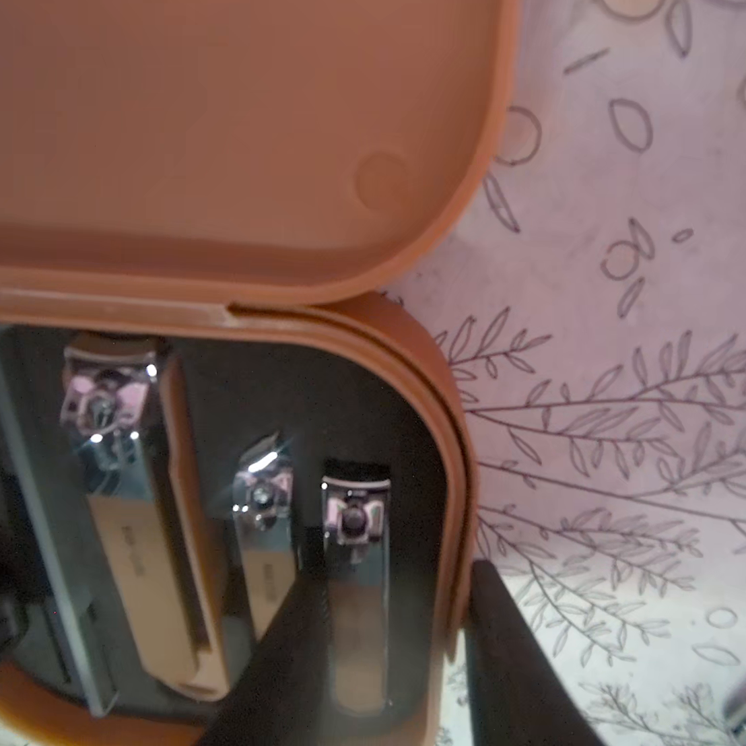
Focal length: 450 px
the lid offset from gripper (L/R) (inches): 1.3 left
shift to point the gripper at the small clipper seen at (354, 501) (inches): 0.3 left / 1.0 up
end effector to the lid axial (inches): 0.5
Cam view up-or-down from the gripper's centerline for the lid: up
